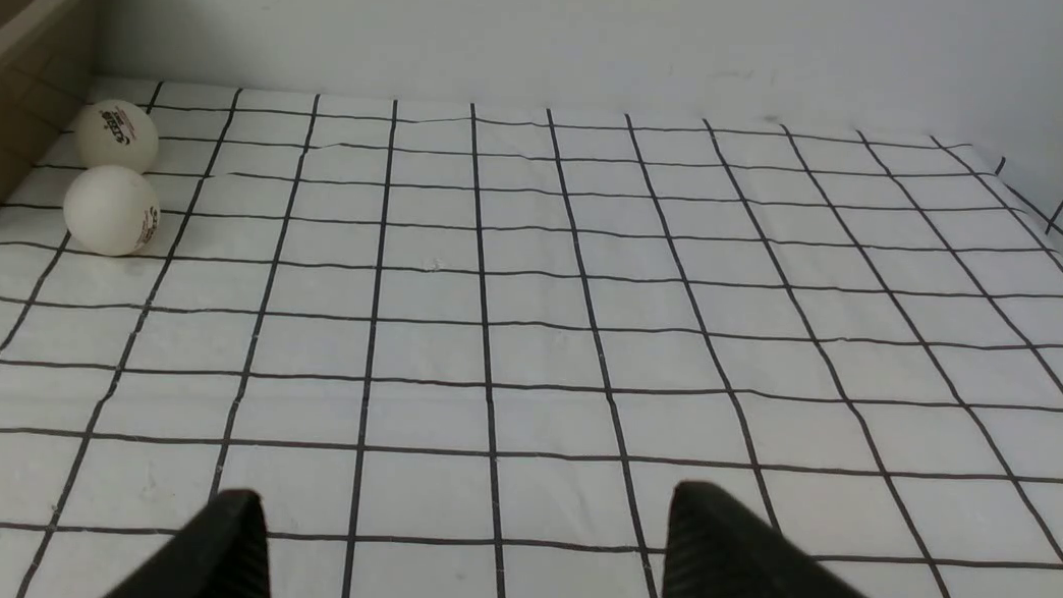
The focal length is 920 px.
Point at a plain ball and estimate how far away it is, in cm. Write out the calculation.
Position in the image: (109, 204)
Endpoints: (111, 165), (111, 255)
Size in the image = 255 − 165 = 90 px
Real size ≈ 4.0 cm
Depth = focal length × real size / size in the image = 920 × 4.0 / 90 = 40.9 cm
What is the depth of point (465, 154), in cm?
53.8
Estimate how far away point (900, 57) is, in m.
0.565
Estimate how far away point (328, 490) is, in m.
0.324
